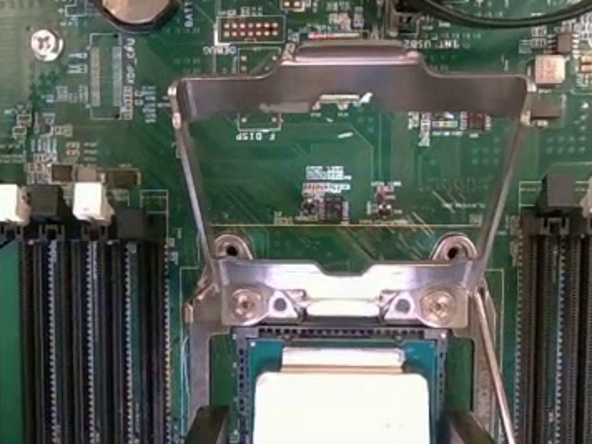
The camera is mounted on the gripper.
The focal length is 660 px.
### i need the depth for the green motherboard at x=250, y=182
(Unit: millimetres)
166 mm.

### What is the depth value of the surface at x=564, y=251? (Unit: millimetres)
159 mm.

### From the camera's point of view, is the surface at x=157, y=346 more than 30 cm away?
No.

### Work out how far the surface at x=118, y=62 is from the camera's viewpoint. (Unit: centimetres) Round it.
17 cm.

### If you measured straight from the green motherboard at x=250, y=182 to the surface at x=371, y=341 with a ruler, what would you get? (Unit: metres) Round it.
0.05 m.

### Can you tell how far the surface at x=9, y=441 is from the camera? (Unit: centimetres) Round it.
17 cm.

